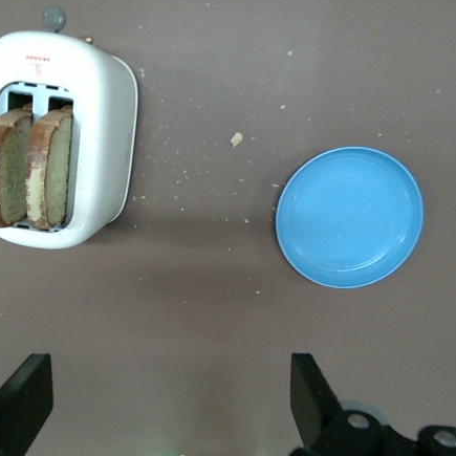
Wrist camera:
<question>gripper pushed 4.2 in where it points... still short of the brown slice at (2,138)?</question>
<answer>Yes</answer>
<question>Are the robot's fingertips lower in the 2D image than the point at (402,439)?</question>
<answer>No</answer>
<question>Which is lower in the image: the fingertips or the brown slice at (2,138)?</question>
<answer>The fingertips</answer>
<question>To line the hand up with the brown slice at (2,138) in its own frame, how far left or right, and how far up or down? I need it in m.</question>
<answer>left: 0.161, then up: 0.106</answer>
